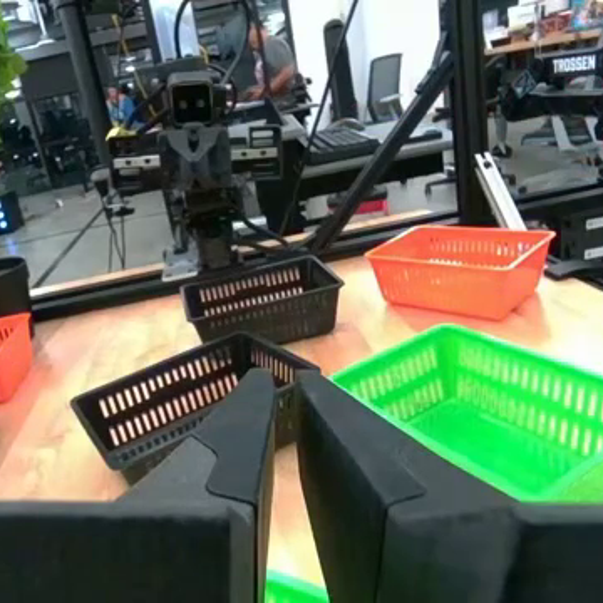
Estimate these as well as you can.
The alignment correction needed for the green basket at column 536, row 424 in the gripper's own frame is 18.5 cm to the right and 13.3 cm down.
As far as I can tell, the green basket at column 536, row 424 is 34.5 cm from the camera.
